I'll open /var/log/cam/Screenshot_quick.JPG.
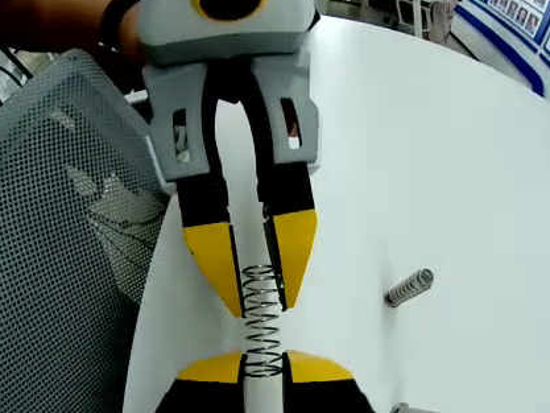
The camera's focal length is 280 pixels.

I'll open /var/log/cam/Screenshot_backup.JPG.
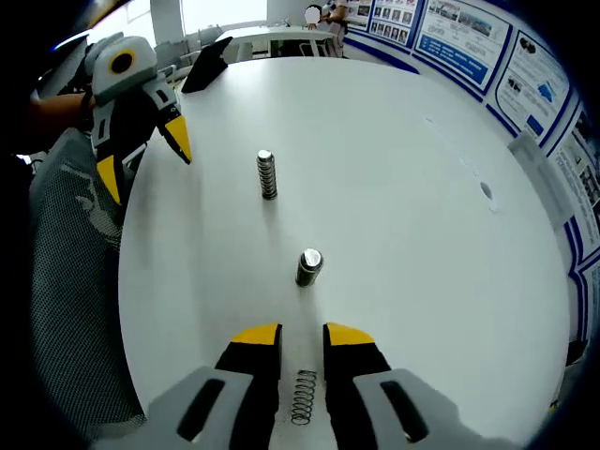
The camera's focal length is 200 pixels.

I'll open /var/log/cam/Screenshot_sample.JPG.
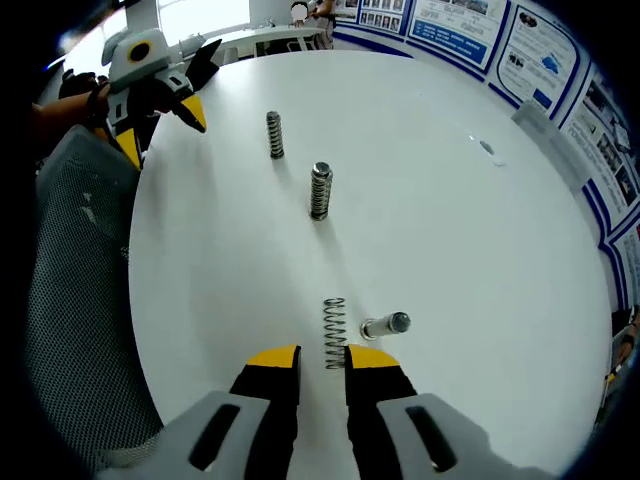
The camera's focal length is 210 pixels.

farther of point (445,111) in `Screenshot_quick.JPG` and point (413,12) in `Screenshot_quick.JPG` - point (413,12) in `Screenshot_quick.JPG`
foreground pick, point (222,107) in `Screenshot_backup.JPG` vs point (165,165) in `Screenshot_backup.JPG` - point (165,165) in `Screenshot_backup.JPG`
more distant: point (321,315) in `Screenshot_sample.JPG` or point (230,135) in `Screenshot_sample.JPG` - point (230,135) in `Screenshot_sample.JPG`
